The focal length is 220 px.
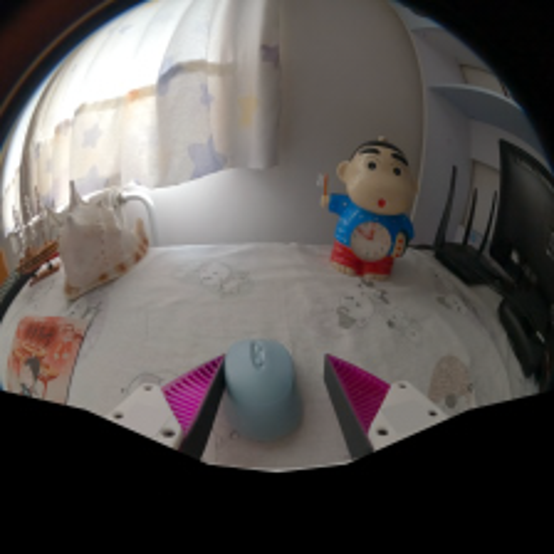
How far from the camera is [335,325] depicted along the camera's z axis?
24.8 centimetres

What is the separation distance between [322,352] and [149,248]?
379mm

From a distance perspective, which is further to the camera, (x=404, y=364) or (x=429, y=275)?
(x=429, y=275)

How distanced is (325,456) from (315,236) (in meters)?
0.589

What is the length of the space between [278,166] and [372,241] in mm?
363

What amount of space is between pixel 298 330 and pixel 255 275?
0.118 m

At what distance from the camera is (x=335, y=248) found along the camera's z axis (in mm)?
362

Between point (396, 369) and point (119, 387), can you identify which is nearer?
point (119, 387)

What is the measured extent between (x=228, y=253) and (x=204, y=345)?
19.6 centimetres

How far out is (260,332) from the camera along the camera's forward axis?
0.235 meters

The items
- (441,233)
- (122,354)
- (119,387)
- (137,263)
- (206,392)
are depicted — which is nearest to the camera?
(206,392)

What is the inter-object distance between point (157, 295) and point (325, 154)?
52.4cm

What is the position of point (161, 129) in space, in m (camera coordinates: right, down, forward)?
(-0.254, -0.323, 0.341)

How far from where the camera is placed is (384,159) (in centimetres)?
22.9

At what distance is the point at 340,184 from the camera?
0.556 m

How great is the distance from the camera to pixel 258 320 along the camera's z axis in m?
0.251

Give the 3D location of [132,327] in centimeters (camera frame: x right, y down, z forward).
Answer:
(-18.0, 6.4, 21.9)

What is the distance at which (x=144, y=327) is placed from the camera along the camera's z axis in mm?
222

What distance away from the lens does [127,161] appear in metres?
0.410

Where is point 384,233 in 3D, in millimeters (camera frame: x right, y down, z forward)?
(157, -62, 286)

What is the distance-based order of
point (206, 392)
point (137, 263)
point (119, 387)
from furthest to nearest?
point (137, 263), point (119, 387), point (206, 392)

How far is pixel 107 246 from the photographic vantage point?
27.2 centimetres

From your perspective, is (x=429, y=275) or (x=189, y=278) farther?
(x=429, y=275)
